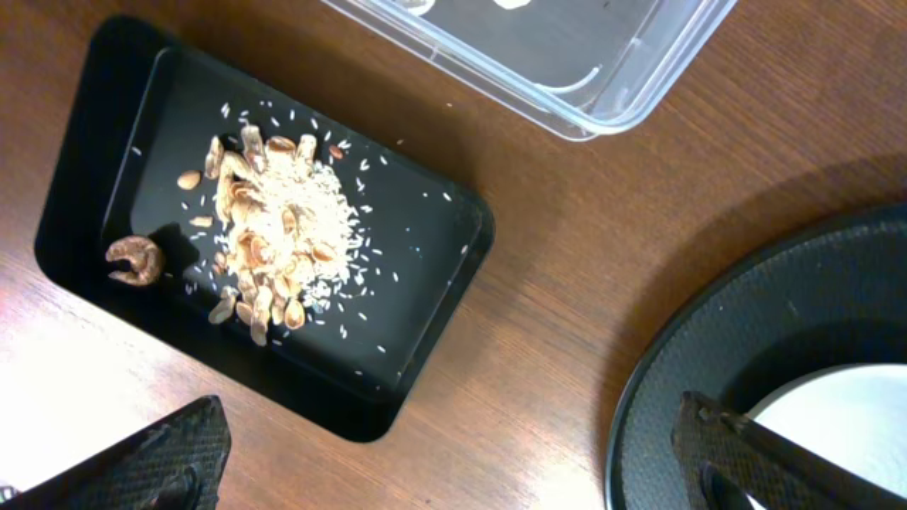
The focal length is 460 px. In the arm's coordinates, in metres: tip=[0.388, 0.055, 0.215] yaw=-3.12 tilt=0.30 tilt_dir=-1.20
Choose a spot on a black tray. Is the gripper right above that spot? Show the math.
Black tray: pixel (156, 87)
Where the gripper would land: (488, 252)
Error right in the picture ~ -0.227 m
Error up in the picture ~ 0.107 m
Picture right, in the arm's axes = (cos(yaw), sin(yaw)) = (cos(-3.12), sin(-3.12)) = (-1.000, -0.022)
Picture up, in the arm's axes = (-sin(yaw), cos(yaw)) = (0.022, -1.000)
Move = error right * picture right + error up * picture up = -0.227 * (-1.000, -0.022) + 0.107 * (0.022, -1.000) = (0.229, -0.102) m
New position = tip + move = (0.388, 0.055) + (0.229, -0.102) = (0.617, -0.047) m
Length of the move = sqrt(0.229**2 + (-0.102)**2) = 0.251 m
Lined up (within 0.02 m)? 0.251 >= 0.02, so no
